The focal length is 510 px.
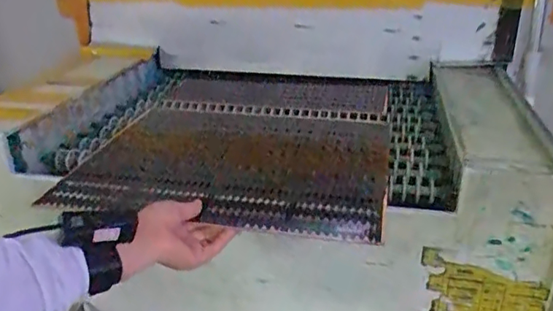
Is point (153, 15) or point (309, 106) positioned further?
point (153, 15)

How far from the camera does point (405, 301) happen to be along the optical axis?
0.745m

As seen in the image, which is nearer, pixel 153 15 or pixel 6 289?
pixel 6 289

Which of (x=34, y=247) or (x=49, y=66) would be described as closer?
(x=34, y=247)

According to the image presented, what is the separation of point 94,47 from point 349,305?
94.9 centimetres

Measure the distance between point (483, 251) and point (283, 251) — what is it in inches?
11.05

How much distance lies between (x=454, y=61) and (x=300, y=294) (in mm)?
585

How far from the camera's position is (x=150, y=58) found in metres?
1.359

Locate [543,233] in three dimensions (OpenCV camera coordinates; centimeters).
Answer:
(33.8, 9.9, 64.2)

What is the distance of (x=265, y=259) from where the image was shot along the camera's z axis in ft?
2.565

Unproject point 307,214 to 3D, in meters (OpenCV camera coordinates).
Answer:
(0.043, 0.082, 0.699)

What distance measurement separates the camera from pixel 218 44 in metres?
1.348

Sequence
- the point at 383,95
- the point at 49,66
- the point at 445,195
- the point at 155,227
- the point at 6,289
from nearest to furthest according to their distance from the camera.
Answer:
the point at 6,289, the point at 155,227, the point at 445,195, the point at 383,95, the point at 49,66

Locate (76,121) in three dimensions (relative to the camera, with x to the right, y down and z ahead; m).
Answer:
(-0.405, -0.069, 1.025)

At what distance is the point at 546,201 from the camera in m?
0.629

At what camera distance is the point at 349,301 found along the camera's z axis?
0.777 meters

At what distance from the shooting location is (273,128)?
38.68 inches

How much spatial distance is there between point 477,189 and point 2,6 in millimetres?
1244

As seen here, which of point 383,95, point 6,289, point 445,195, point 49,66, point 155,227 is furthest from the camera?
point 49,66

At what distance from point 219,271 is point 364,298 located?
0.759 feet

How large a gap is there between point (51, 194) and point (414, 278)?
0.546 m

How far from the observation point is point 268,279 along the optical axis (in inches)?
31.23

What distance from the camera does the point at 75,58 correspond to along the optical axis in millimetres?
1298
